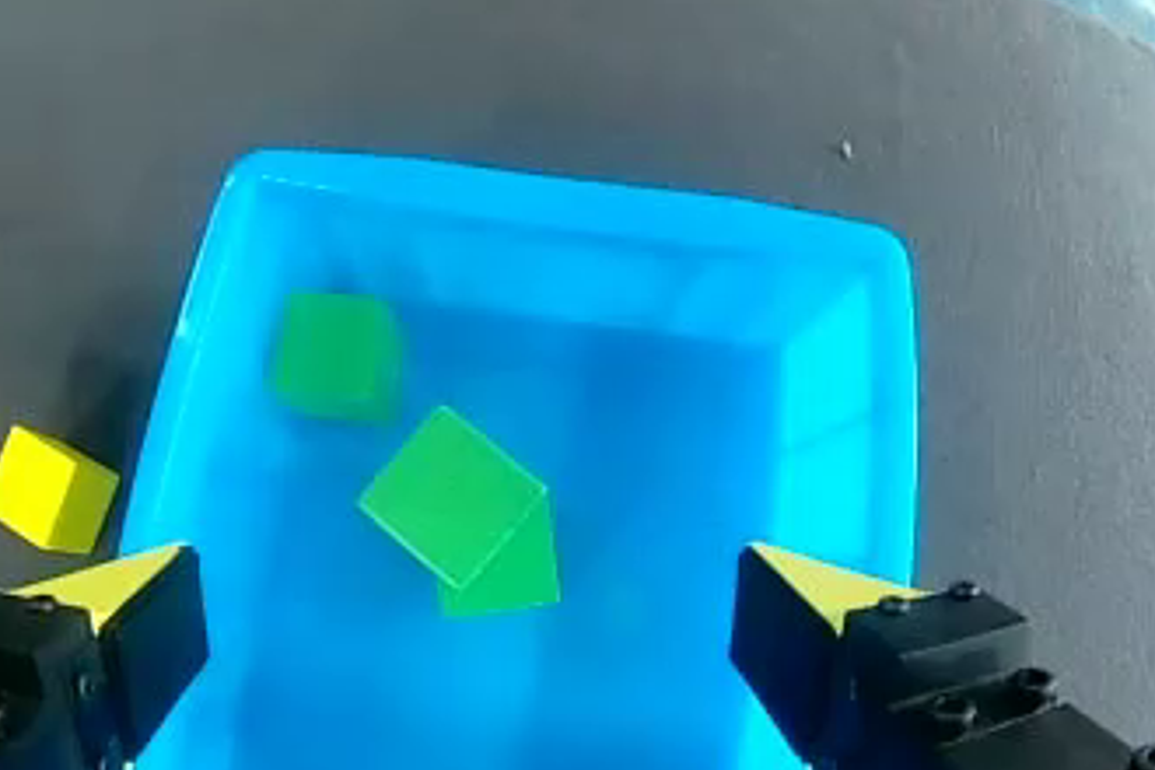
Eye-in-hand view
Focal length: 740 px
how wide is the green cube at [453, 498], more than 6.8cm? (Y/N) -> N
